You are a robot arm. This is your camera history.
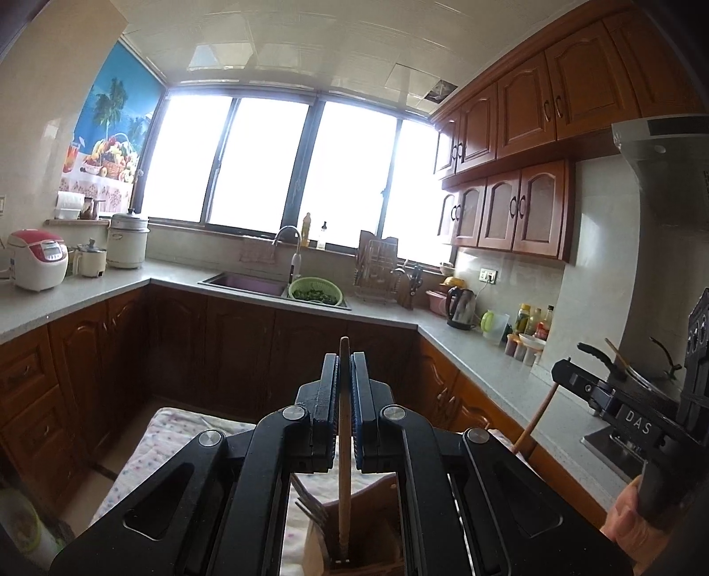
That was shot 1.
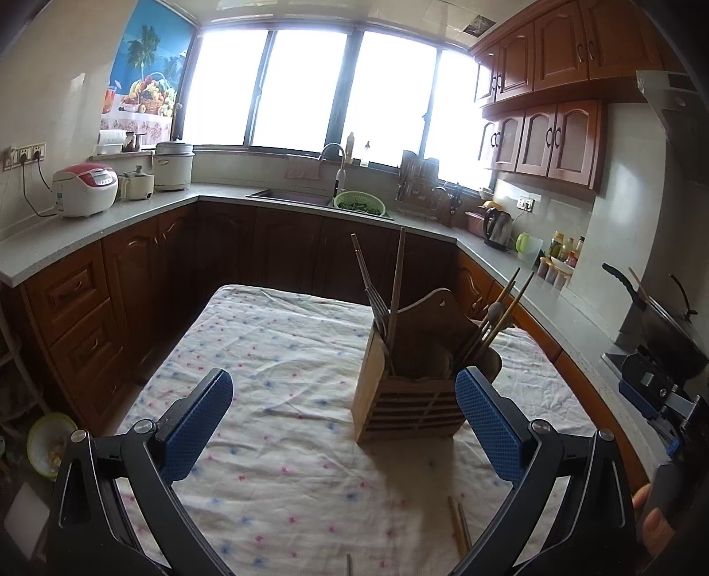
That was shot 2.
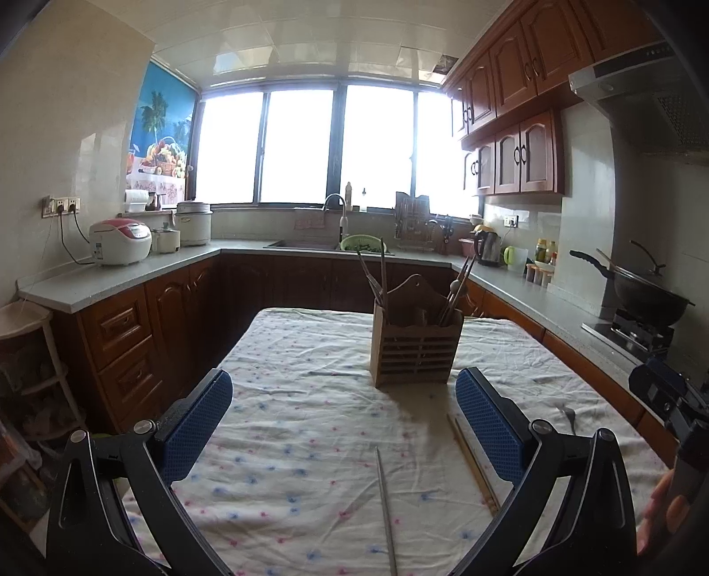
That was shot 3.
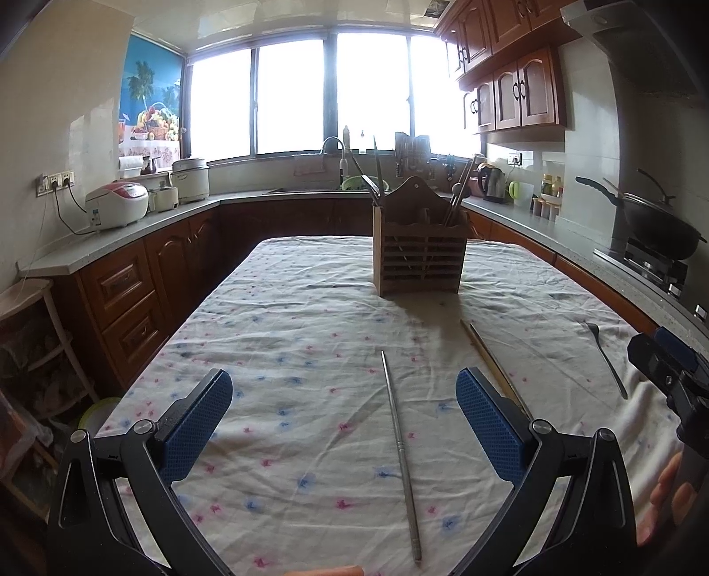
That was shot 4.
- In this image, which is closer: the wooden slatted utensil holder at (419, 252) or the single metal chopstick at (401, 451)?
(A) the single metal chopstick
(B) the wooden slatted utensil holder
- (A) the single metal chopstick
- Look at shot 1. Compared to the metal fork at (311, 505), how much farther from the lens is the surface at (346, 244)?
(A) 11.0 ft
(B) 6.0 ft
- (B) 6.0 ft
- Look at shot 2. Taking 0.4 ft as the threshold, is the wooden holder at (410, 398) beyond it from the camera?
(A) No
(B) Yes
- (B) Yes
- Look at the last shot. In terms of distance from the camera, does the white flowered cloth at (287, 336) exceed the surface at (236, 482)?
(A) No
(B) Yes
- (B) Yes
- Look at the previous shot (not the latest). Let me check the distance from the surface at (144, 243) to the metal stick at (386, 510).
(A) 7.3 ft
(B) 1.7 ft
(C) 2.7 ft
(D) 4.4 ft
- (D) 4.4 ft
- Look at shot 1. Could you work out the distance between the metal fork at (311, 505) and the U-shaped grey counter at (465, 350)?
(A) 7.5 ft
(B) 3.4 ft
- (B) 3.4 ft
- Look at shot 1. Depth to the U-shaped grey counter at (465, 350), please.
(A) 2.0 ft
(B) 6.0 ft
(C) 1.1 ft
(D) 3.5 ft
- (D) 3.5 ft
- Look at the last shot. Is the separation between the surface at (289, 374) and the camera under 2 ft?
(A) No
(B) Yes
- (B) Yes
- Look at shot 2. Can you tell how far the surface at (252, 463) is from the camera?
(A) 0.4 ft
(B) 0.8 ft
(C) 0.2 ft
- (B) 0.8 ft
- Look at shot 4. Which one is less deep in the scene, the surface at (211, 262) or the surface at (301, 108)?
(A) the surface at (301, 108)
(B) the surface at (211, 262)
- (B) the surface at (211, 262)
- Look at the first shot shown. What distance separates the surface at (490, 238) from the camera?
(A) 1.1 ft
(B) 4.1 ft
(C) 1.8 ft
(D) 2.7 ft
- (B) 4.1 ft
